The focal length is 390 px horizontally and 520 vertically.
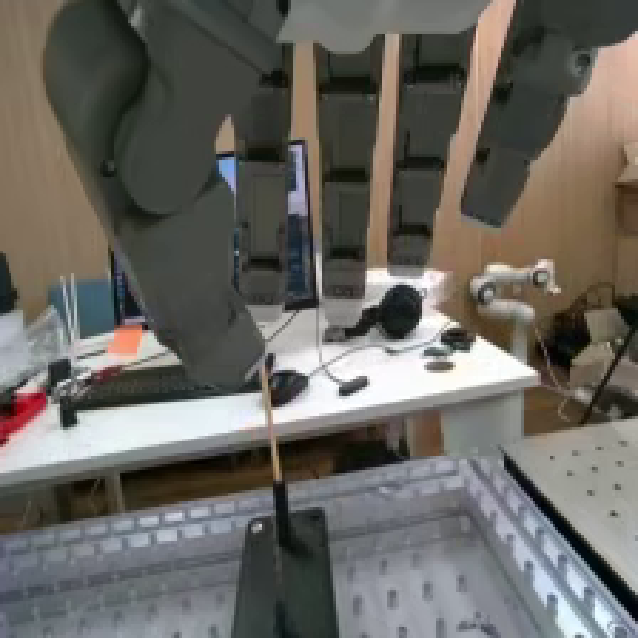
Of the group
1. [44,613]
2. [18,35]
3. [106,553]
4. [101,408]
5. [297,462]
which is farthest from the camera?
[18,35]

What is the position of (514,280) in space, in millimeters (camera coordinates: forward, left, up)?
(2511, -1233, 181)

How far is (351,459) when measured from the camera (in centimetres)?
110.6

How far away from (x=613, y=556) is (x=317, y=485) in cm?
24.2

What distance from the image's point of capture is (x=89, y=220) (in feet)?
8.566

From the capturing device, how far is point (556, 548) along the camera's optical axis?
286mm

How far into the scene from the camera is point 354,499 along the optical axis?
36.6 cm

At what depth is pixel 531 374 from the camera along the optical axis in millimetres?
716

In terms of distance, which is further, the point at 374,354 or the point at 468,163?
the point at 468,163

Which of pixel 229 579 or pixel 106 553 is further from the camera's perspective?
pixel 106 553

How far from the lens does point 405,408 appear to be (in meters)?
0.696

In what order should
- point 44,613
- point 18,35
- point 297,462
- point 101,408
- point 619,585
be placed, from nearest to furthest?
point 619,585 → point 44,613 → point 101,408 → point 297,462 → point 18,35

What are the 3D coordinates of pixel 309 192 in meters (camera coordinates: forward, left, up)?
(0.991, 0.036, 0.240)

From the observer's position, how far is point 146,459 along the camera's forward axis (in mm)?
669

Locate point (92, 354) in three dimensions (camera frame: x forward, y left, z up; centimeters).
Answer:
(123.9, 73.7, -8.9)

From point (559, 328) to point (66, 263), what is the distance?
3493 mm

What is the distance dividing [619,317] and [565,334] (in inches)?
18.43

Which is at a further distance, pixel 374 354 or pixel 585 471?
pixel 374 354

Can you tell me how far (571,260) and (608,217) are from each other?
0.350 meters

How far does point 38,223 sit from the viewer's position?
2584mm

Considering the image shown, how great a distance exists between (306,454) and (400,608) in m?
1.767

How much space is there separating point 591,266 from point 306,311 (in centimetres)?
251.2

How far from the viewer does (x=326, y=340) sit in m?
1.050
